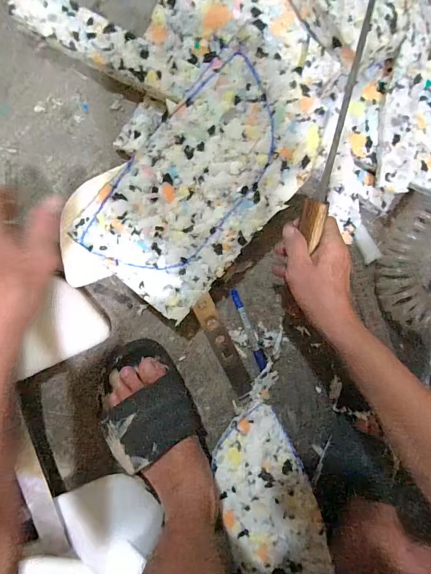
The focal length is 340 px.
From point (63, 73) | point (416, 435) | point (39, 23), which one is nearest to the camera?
point (416, 435)

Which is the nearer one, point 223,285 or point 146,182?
point 146,182

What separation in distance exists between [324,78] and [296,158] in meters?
0.099

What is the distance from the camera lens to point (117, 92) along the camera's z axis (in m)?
0.430

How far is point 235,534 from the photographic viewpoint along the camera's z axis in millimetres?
434

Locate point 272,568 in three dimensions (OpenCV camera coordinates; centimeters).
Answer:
(7.2, 35.6, 42.8)

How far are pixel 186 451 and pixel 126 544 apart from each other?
133 millimetres

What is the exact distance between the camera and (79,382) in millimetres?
460

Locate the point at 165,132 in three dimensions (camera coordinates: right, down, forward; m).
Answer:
(-0.056, -0.173, 0.380)

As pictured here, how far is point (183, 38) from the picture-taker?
0.407m

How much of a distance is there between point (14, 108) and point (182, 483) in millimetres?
492

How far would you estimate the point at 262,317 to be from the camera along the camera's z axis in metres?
0.489

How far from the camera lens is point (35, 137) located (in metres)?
0.421

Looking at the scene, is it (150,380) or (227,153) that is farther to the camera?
(150,380)

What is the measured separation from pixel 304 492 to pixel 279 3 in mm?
630

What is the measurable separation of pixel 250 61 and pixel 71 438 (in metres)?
0.519

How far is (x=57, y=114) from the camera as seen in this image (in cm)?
42.2

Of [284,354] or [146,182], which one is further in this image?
[284,354]

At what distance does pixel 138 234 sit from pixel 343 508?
47.7cm

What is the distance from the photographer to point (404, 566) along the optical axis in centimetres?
42.1

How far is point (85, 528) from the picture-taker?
0.415 metres

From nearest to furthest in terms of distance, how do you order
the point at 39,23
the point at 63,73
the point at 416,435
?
the point at 416,435 < the point at 39,23 < the point at 63,73

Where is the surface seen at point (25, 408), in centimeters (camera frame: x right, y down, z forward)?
(-23.5, 15.1, 41.9)
